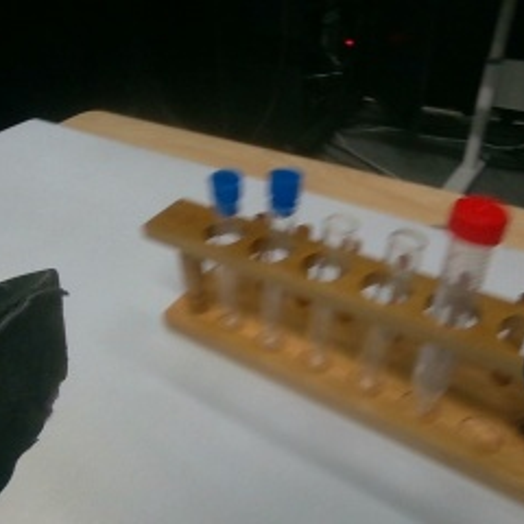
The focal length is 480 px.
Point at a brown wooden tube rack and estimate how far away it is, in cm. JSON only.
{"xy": [490, 431], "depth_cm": 23.2}
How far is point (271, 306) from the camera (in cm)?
26.6
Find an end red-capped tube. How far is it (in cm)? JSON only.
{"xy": [479, 217], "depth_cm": 17.2}
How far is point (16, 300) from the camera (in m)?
0.074
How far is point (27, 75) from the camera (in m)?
1.245
